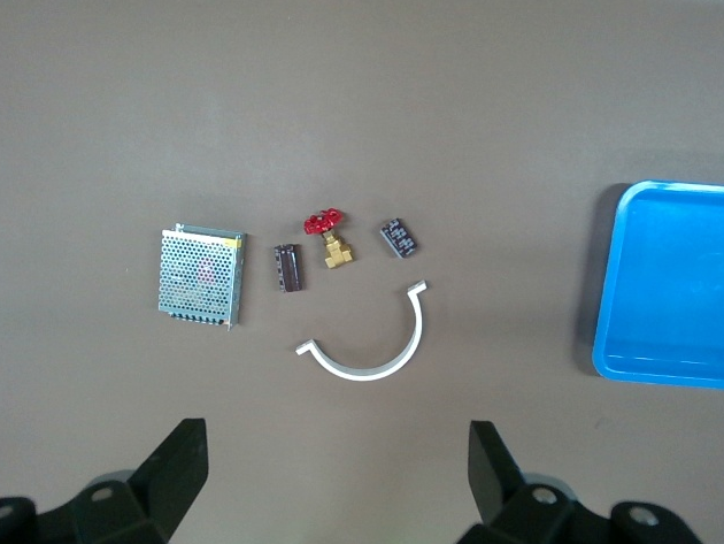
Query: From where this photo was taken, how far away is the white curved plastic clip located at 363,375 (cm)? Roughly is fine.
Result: 62 cm.
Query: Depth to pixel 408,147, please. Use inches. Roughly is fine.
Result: Estimated at 23 in.
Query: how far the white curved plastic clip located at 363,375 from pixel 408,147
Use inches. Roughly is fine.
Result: About 12 in apart.
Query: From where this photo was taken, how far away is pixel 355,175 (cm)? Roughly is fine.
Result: I'd estimate 59 cm.
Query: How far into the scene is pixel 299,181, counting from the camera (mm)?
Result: Depth: 598 mm.
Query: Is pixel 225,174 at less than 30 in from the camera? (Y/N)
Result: Y
